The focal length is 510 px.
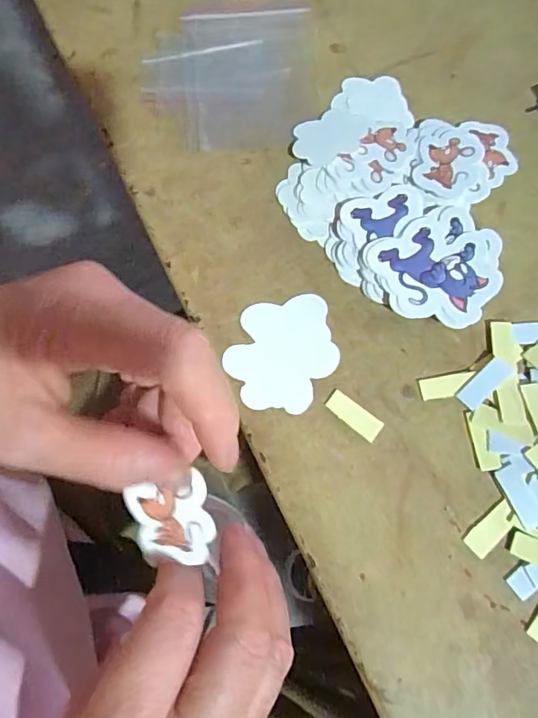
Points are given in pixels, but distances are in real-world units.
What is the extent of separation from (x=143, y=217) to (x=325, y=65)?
140 mm

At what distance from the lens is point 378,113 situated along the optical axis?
28.5 centimetres

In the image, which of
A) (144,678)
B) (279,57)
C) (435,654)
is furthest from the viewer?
(279,57)

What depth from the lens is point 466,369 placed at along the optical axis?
0.251 meters

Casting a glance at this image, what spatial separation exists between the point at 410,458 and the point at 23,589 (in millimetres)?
216

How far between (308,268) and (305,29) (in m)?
0.151

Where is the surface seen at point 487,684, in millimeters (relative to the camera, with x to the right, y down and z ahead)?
(93, 139, 217)

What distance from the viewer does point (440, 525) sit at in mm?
234

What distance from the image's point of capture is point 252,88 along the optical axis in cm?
29.3

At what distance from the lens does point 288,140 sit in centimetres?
28.4

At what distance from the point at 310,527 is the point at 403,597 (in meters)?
0.051

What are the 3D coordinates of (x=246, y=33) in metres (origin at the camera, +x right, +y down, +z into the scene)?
(-0.013, -0.192, 0.300)

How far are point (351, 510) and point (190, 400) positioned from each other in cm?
11.8

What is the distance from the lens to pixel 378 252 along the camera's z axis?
257 mm

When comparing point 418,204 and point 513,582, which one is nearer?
point 513,582

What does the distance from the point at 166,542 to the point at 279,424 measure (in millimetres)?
77

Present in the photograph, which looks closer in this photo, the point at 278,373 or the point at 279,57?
the point at 278,373

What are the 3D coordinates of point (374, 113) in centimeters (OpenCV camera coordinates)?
(5.9, -13.8, 28.5)

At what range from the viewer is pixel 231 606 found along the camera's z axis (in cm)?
18.1

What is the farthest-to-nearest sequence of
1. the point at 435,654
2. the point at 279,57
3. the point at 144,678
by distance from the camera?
the point at 279,57 > the point at 435,654 > the point at 144,678

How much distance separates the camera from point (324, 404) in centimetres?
24.9

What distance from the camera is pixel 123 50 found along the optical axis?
0.974 ft

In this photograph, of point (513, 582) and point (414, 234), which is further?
point (414, 234)
